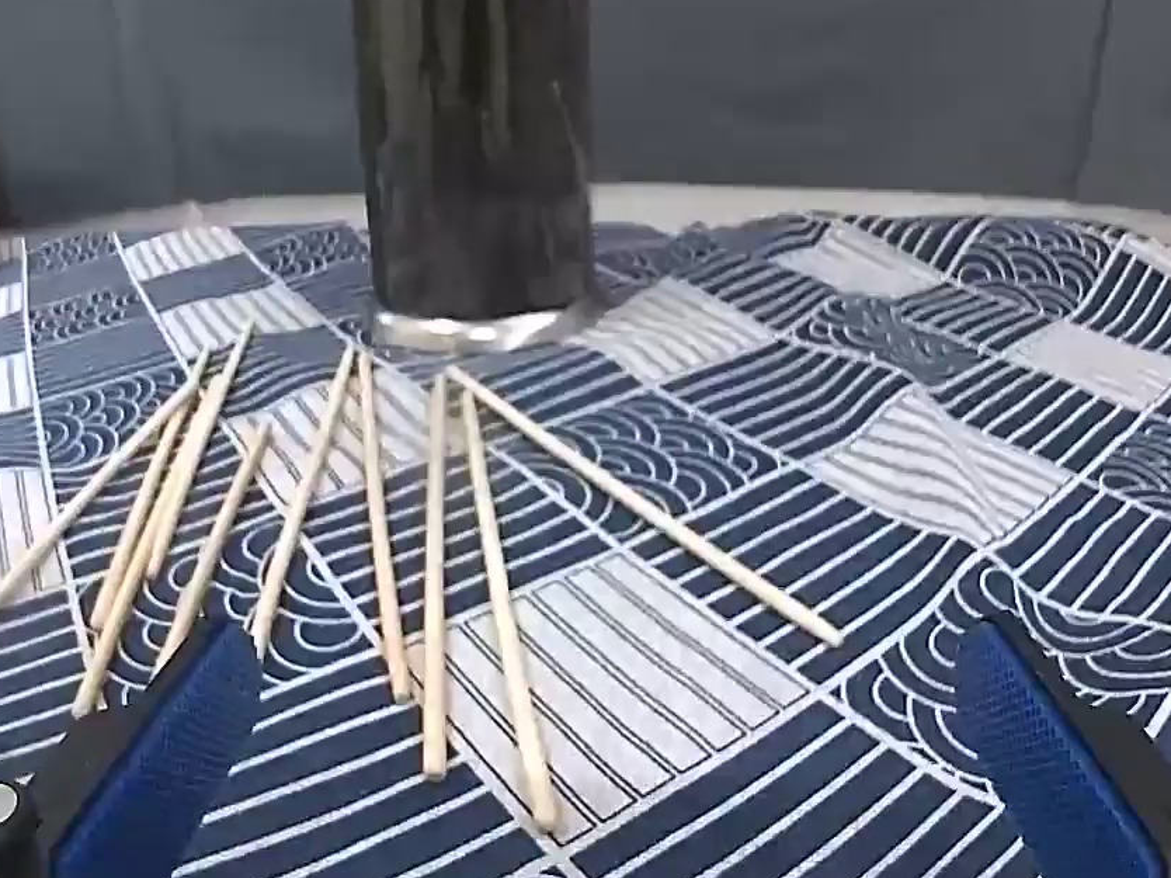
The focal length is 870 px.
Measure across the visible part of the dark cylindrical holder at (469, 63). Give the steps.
Actual size: about 10.0 cm
Opposite edges: (363, 162), (592, 156)
Apparent size = sqrt((592 - 363)^2 + (162 - 156)^2) = 229 px
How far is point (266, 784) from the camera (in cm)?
16.6
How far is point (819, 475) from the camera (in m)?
0.279
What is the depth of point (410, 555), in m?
0.244
